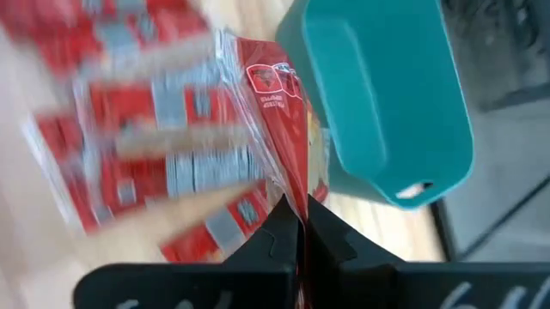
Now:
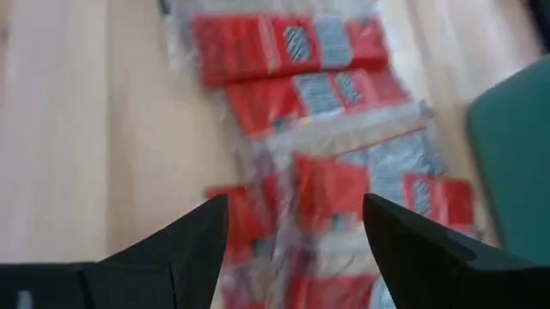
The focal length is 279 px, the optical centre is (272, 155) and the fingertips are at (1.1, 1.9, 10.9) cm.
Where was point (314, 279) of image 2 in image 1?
[119, 161]
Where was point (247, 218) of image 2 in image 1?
[69, 133]
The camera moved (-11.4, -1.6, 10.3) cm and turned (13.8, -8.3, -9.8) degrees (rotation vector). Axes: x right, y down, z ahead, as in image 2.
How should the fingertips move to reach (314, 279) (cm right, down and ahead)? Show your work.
Match in image 1: (119, 161)
Lens distortion: small
With the camera's turn undone = (119, 161) rotated by (-13.8, 8.3, 9.8) degrees = (161, 205)
Parallax in x = 161 - 314 = -153 px
Pixels from centre = 161 - 272 = -111 px
Depth = (focal length × move right - pixels from centre × move ahead) / parallax = (279 × (-11.4) - (-111) × 10.3) / (-153) = (-3180.6 - (-1143.3)) / (-153) = -2037.3 / (-153) = 13.3 cm
Right of the camera = (x - centre x) × depth / focal length = (314 - 272) × 13.3 / 279 = 2.0 cm
Down from the camera = (y - centre y) × depth / focal length = (279 - 155) × 13.3 / 279 = 5.9 cm
Offset = (right, down, depth) - fingertips = (2.0, 5.9, 13.3) - (1.1, 1.9, 10.9) = (0.9, 4.0, 2.4) cm
Between the fingers? no
